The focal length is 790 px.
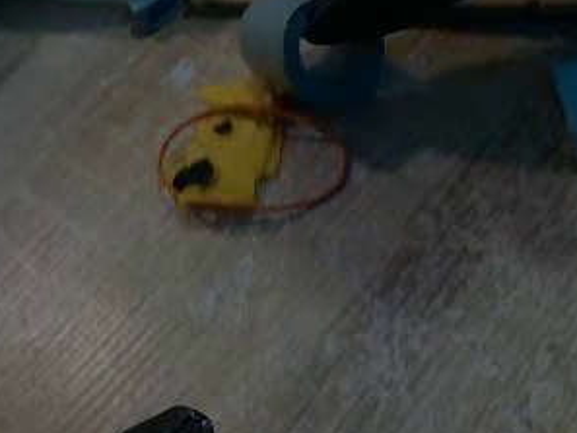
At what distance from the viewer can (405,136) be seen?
0.698 ft

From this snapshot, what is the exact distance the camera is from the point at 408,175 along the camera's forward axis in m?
0.205

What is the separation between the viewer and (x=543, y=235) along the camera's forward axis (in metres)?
0.183

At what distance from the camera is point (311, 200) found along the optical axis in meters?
0.209

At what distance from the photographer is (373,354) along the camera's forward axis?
178 mm

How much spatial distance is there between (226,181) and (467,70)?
0.073 metres

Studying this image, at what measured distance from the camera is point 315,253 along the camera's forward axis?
0.199 meters

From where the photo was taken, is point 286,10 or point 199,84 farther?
point 199,84

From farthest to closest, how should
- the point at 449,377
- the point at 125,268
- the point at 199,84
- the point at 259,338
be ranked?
the point at 199,84 → the point at 125,268 → the point at 259,338 → the point at 449,377

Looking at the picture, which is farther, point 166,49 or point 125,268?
point 166,49

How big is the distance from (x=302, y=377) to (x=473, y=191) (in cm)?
6.3

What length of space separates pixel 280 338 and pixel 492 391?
0.052 meters

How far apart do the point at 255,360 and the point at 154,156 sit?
76 millimetres

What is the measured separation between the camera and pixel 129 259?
0.705ft

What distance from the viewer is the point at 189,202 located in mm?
215

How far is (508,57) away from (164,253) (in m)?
0.107

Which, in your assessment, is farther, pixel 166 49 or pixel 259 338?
pixel 166 49

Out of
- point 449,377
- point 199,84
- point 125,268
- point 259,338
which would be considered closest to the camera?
point 449,377

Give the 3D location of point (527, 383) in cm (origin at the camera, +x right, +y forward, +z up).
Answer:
(5.1, 16.3, -3.5)

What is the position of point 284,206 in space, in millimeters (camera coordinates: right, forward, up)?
(-1, 210, 2)

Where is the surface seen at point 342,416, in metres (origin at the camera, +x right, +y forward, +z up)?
(0.012, 0.171, -0.044)

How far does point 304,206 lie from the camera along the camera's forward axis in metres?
0.208

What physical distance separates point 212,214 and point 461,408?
0.087m
